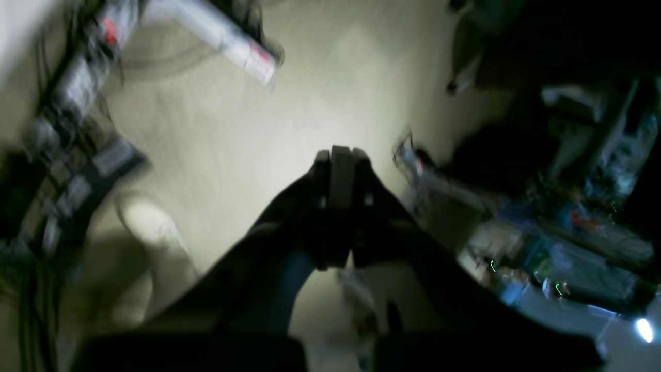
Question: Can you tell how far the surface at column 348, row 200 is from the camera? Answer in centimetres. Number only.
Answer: 9.4

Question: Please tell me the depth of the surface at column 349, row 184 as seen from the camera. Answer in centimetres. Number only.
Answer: 9.6

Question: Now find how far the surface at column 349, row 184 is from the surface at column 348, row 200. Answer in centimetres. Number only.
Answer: 0.6

